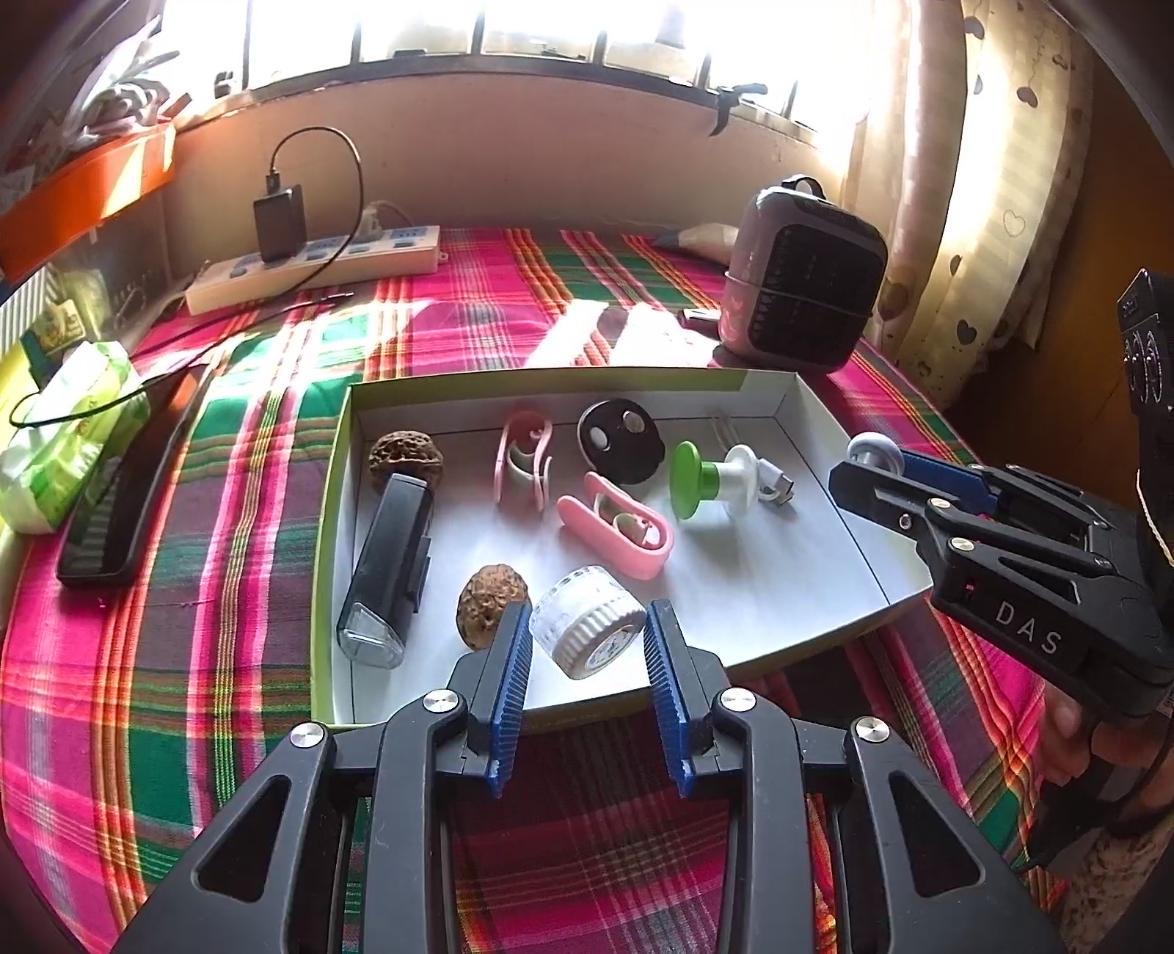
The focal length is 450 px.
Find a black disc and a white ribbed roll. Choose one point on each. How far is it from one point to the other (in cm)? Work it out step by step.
Black disc: at (621, 448), depth ≈ 19.8 cm
White ribbed roll: at (588, 622), depth ≈ 10.6 cm
Difference across the image ≈ 5.4 cm
Depth difference = 19.8 - 10.6 = 9.2 cm
Straight-line distance = √(difference across the image² + depth difference²) = √(5.4² + 9.2²) = 10.7 cm
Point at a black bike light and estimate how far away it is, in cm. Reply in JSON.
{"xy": [387, 569], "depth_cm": 13.2}
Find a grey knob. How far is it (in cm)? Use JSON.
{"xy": [874, 450], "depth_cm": 14.9}
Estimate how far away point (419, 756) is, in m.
0.063
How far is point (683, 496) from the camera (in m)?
0.187
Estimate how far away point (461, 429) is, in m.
0.210
